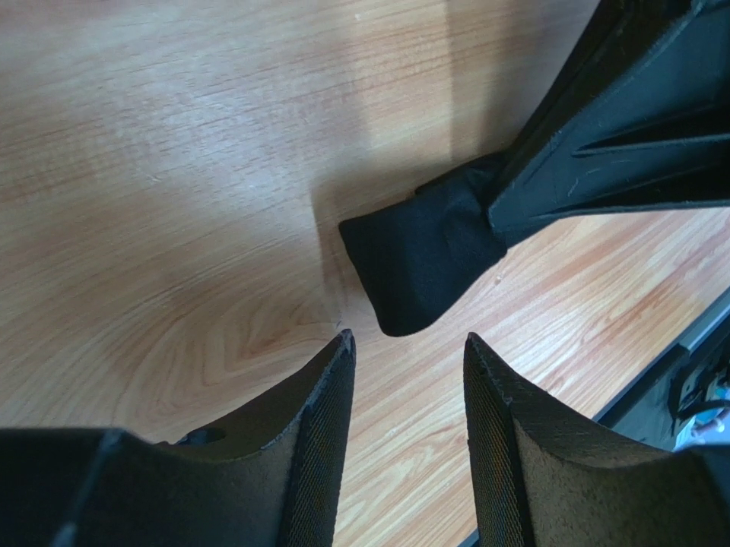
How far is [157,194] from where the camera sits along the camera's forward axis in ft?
0.377

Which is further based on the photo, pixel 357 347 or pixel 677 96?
pixel 357 347

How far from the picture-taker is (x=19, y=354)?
11.0 centimetres

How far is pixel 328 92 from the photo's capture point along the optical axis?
0.425ft

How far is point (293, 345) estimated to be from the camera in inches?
5.89

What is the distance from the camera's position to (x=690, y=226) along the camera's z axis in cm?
29.6

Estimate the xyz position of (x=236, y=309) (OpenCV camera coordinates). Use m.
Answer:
(-0.034, 0.010, 0.136)

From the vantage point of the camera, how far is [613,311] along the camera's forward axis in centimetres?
27.0

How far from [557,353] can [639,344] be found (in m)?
0.103

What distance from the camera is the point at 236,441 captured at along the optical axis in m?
0.071

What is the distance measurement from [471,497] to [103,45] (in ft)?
0.782

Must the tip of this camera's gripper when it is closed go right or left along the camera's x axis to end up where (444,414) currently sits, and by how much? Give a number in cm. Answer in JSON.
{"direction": "right", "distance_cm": 2.1}

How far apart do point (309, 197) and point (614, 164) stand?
92 mm

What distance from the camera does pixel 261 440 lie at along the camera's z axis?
0.071 metres

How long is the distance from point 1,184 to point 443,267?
0.107 meters

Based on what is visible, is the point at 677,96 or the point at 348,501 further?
the point at 348,501

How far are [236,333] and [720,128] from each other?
14.4 cm

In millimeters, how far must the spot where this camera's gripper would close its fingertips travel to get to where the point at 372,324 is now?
20

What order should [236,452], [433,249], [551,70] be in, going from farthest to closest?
[551,70] → [433,249] → [236,452]

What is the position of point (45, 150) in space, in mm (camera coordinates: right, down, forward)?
(-61, -24, 101)

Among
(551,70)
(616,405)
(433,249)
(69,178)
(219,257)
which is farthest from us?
(616,405)

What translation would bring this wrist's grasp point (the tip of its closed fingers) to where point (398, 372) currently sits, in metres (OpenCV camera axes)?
(-0.001, 0.016, 0.032)

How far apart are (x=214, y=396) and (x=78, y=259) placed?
0.051 m

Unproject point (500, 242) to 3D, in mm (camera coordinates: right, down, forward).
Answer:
(47, -11, 166)

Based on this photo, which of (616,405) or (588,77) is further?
(616,405)

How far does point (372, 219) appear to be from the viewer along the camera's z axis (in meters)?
0.143

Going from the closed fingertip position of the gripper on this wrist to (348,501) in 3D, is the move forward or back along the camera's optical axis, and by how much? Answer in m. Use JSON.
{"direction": "forward", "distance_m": 0.040}
